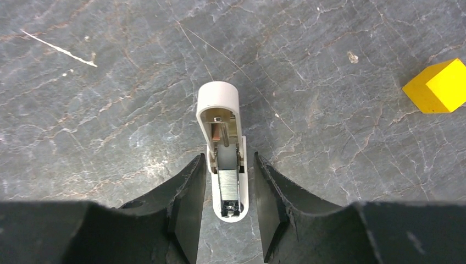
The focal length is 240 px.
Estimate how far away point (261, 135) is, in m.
0.184
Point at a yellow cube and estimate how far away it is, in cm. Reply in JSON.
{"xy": [436, 89], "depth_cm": 15.2}
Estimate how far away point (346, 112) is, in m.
0.179
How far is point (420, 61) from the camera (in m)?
0.174
